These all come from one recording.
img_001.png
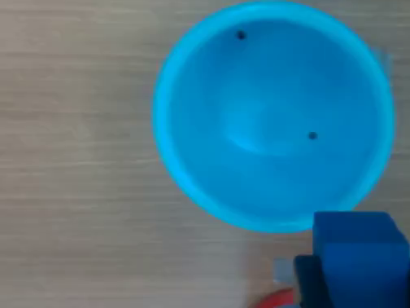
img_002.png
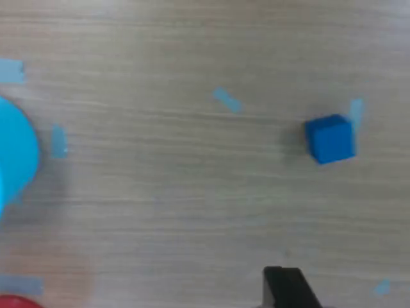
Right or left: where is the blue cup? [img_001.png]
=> Right
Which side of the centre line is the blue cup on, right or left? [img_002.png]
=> Left
